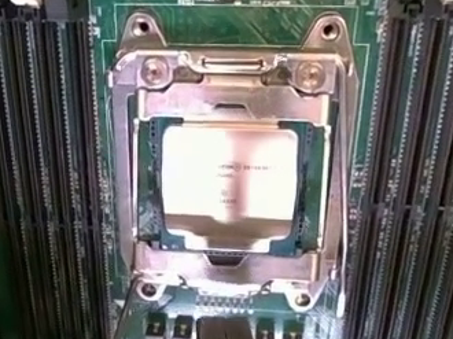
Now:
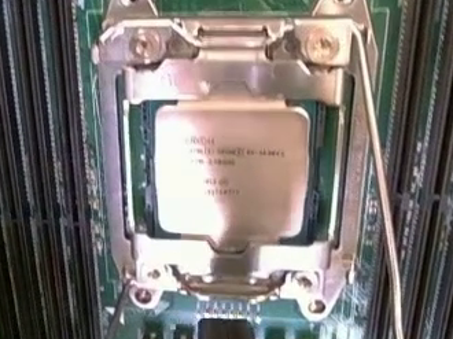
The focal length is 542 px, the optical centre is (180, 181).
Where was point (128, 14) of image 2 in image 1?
[139, 43]
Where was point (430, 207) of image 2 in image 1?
[402, 215]
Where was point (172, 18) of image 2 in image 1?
[179, 49]
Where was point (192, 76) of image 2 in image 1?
[197, 98]
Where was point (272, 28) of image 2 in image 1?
[267, 59]
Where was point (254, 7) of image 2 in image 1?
[251, 40]
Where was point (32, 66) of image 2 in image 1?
[52, 87]
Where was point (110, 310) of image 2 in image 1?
[119, 303]
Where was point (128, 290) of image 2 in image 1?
[135, 285]
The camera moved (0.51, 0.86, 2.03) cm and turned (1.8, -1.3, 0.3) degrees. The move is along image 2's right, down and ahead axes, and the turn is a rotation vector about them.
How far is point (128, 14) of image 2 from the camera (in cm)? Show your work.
In image 1: (139, 43)
Lens distortion: small
Without the rotation = (139, 43) rotated by (-1.8, 1.3, -0.3) degrees = (151, 61)
Parallax in y = 61 - 14 = 47 px
Pixels from centre = 61 - 181 = -120 px
Depth = (focal length * move down - pixels from centre * move ahead) / parallax = (542 * 0.86 - (-120) * 2.03) / 47 = (466.12 - (-243.6)) / 47 = 709.72 / 47 = 15.1 cm
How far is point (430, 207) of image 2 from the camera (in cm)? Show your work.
In image 1: (402, 215)
Lens distortion: small
Without the rotation = (402, 215) rotated by (-1.8, 1.3, -0.3) degrees = (417, 231)
Parallax in y = 231 - 207 = 24 px
Pixels from centre = 231 - 181 = 50 px
Depth = (focal length * move down - pixels from centre * move ahead) / parallax = (542 * 0.86 - 50 * 2.03) / 24 = (466.12 - 101.5) / 24 = 364.62 / 24 = 15.2 cm
